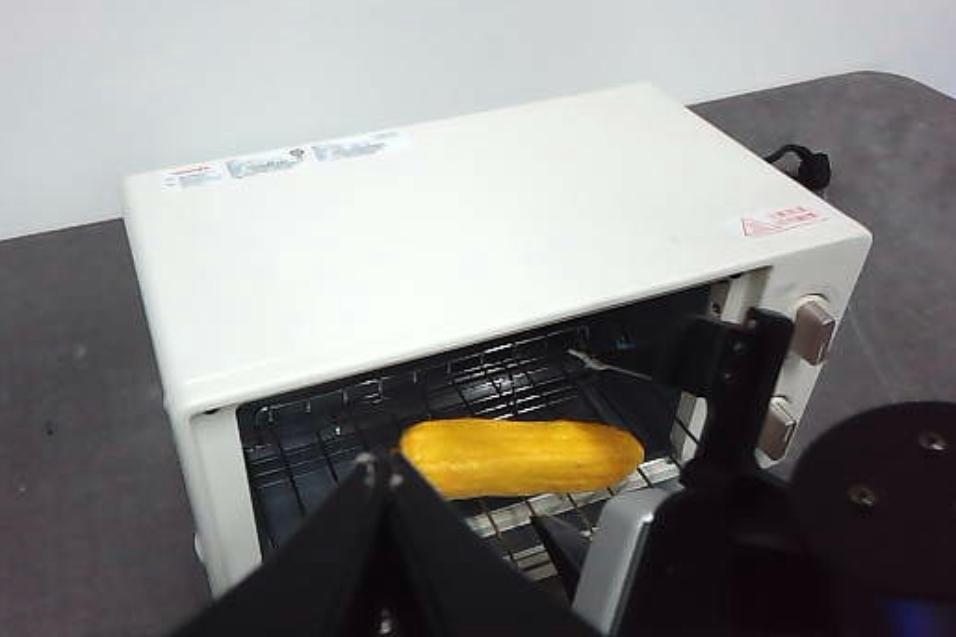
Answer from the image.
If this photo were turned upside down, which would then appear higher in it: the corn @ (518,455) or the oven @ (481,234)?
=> The corn.
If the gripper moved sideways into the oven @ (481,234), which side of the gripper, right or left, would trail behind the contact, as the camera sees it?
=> Left.
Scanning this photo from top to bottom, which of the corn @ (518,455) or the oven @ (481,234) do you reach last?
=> The corn.
